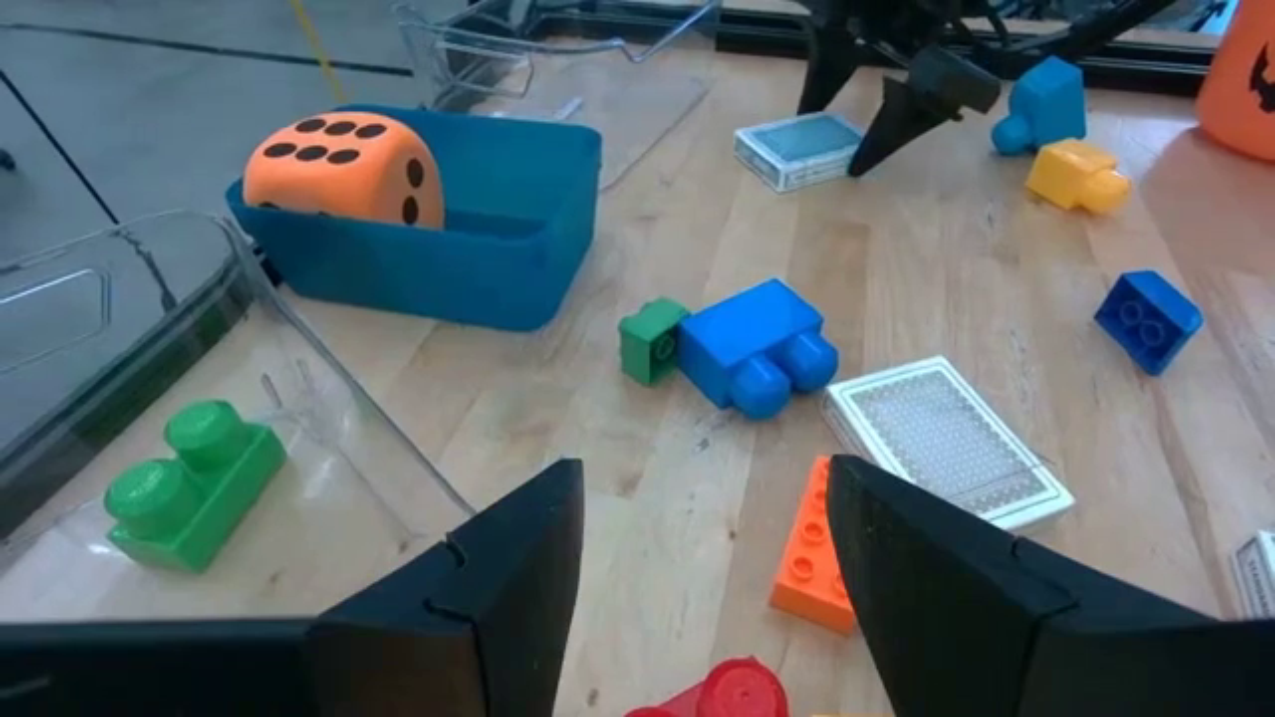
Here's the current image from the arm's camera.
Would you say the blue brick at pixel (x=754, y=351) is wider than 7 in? no
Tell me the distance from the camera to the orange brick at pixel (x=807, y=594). 9.2 in
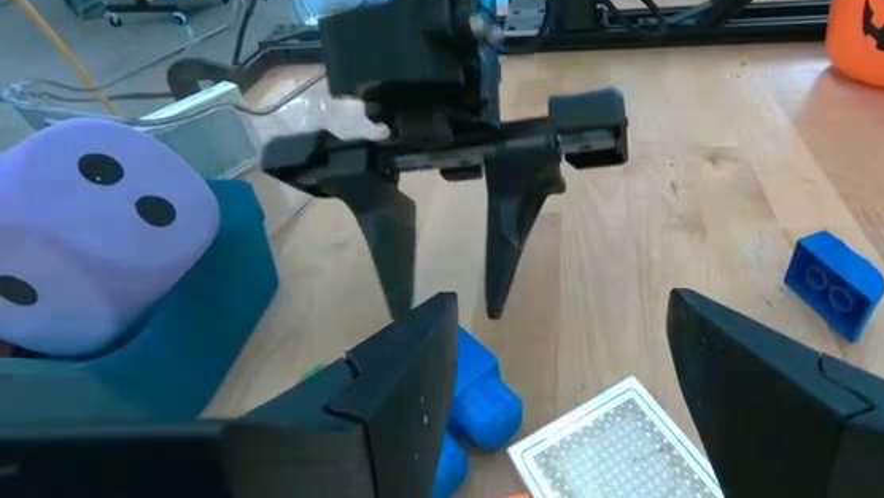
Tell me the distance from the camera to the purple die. 8.4 in
